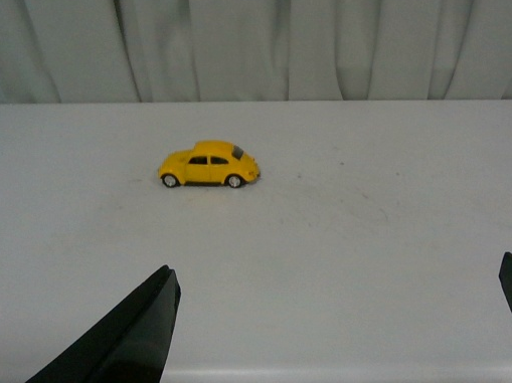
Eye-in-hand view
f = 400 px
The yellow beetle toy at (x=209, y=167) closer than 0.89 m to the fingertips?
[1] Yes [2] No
1
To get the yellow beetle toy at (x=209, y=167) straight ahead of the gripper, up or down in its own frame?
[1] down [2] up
1
